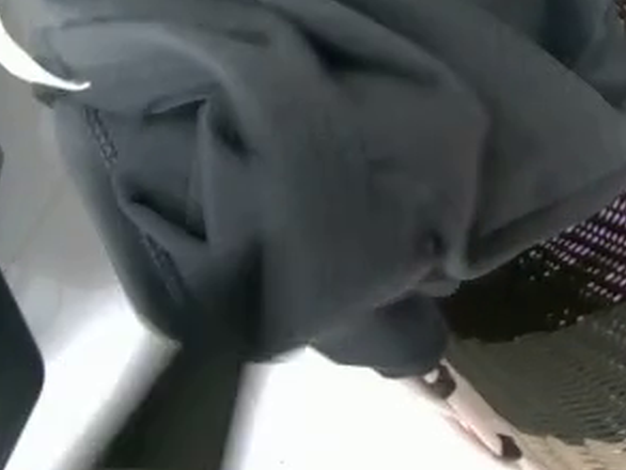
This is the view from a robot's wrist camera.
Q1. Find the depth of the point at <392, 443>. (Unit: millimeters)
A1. 708 millimeters.

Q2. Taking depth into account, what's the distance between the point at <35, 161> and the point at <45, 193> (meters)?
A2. 0.024 meters.

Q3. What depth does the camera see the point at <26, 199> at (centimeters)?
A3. 55.4 centimeters.

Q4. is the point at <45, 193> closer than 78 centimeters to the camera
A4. Yes.

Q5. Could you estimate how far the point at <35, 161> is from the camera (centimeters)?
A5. 54.8 centimeters.

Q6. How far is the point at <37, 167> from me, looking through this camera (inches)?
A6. 21.6 inches.

